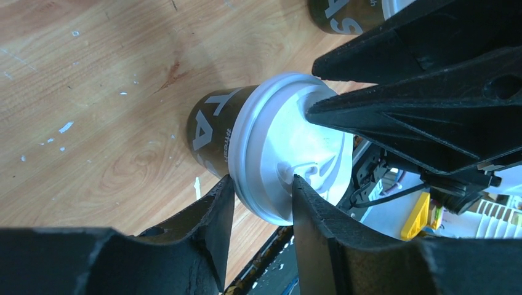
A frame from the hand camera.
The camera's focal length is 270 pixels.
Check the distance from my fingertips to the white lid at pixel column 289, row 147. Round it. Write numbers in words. Three centimetres.
